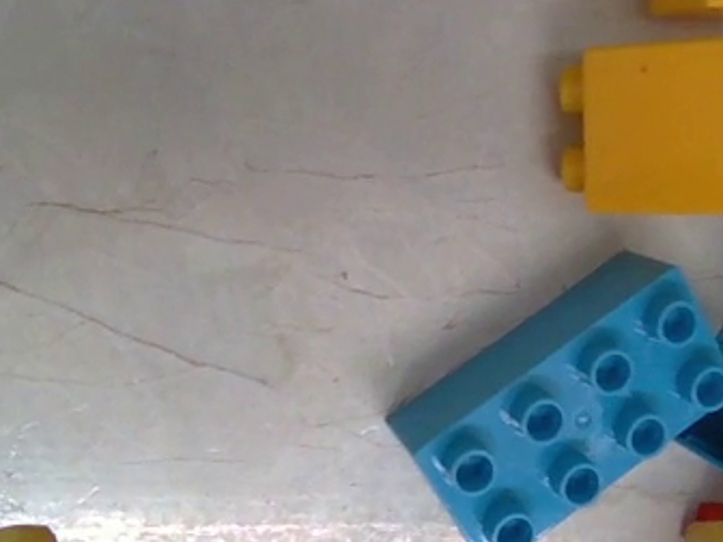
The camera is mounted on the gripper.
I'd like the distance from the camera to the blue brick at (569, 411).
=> around 0.163 m
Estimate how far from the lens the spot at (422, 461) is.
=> around 0.158 m
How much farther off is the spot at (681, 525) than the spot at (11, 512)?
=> around 0.039 m
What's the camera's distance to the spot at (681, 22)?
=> around 0.174 m
